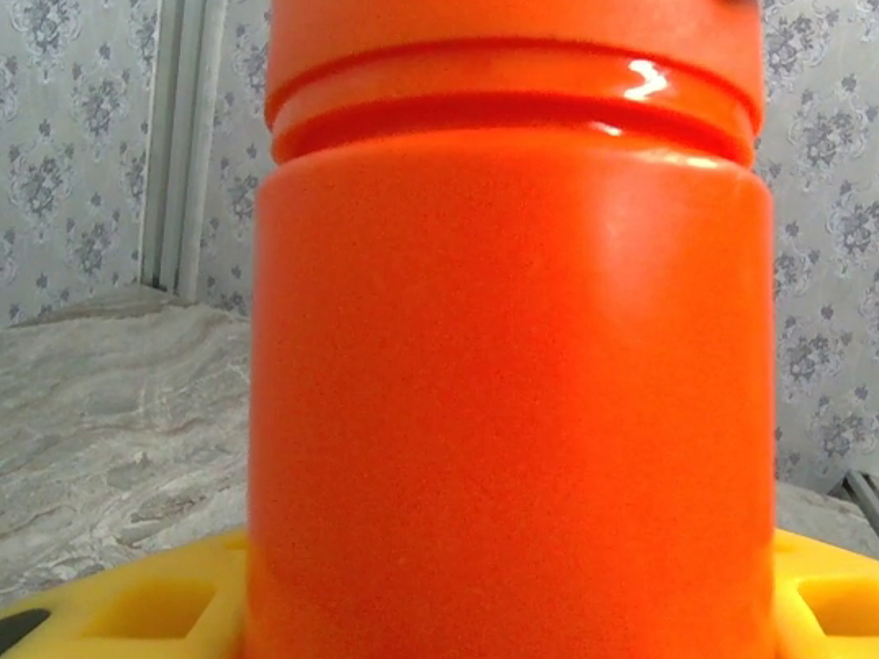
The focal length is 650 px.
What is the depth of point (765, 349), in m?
0.061
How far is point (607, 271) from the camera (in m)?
0.050
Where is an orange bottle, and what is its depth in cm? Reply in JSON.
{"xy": [510, 413], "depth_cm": 5.0}
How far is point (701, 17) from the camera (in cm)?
5.4
